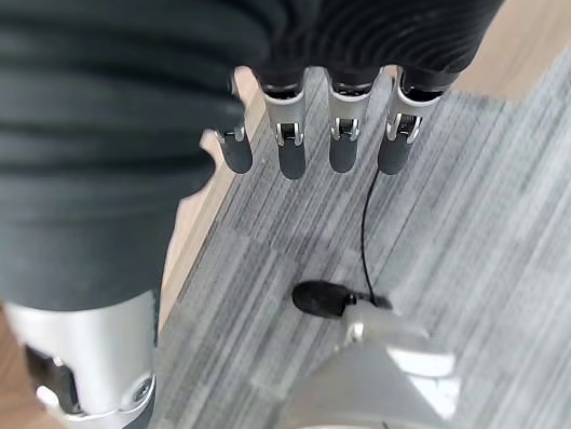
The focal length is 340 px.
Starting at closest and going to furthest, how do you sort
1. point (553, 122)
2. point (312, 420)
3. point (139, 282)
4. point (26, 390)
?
1. point (139, 282)
2. point (312, 420)
3. point (26, 390)
4. point (553, 122)

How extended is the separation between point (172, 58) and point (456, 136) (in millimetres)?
688

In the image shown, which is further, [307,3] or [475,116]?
[475,116]

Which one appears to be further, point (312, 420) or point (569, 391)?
point (569, 391)

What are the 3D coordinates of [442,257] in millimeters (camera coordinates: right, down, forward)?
(285, 80, 618)

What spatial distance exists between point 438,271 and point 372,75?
56.6cm

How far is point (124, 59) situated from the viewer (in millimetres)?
46

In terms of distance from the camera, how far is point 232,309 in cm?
66.7

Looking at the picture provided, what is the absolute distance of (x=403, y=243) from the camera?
0.633 meters

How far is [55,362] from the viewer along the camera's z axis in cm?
6.3

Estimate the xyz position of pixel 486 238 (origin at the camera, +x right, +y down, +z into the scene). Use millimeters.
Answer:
(358, 44, 611)

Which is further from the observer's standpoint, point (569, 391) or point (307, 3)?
point (569, 391)

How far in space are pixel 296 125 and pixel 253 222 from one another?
0.537m

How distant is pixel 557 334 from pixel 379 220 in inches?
13.94

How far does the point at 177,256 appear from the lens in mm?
623

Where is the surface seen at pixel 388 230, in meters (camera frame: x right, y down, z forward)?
(0.193, 0.032, 0.640)

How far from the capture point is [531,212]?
1.986 ft

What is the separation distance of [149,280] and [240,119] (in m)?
0.040

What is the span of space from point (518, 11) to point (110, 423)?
0.549m

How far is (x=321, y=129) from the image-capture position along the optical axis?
27.09 inches

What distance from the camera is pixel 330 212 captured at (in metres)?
0.662

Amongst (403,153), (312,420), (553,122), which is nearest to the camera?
(403,153)

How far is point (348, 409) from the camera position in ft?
0.688
